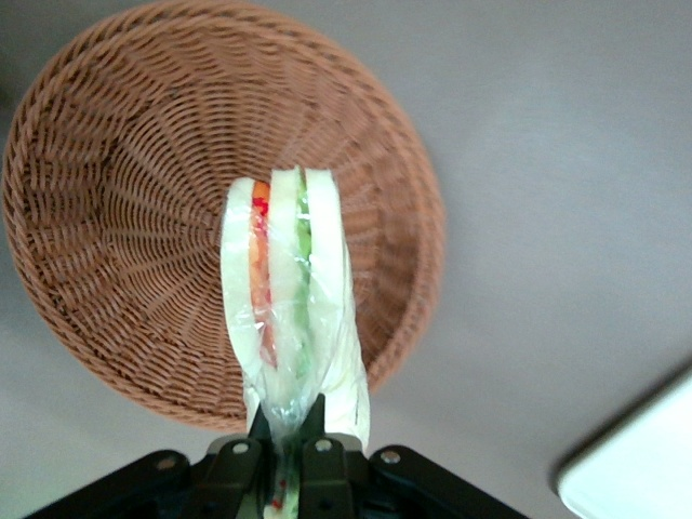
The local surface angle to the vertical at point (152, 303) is 82°.
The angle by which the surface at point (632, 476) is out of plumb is 89°.
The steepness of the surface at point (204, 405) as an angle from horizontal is 57°.
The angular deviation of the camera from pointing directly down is 19°.
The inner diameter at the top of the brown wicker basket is 26.7 centimeters.
